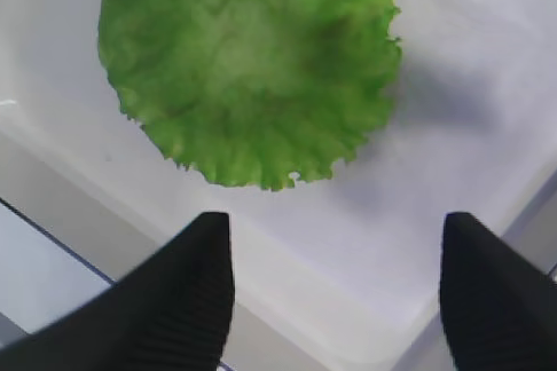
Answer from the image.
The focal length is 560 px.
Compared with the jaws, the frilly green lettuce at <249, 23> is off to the left.
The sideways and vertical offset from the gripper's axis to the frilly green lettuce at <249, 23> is 1.2 in left and 1.2 in up.
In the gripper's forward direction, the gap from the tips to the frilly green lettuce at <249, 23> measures 3.5 in.
